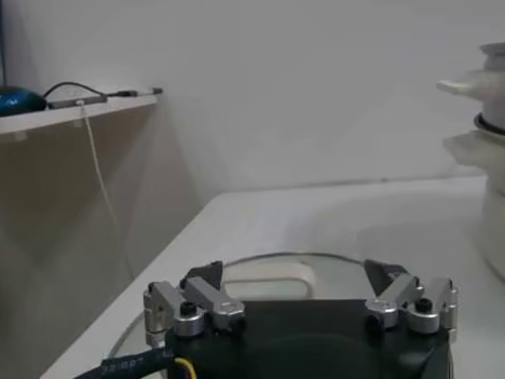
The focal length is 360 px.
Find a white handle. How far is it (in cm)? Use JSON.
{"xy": [473, 149], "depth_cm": 31.2}
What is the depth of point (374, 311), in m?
0.154
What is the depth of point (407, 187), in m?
0.624
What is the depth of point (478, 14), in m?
0.558
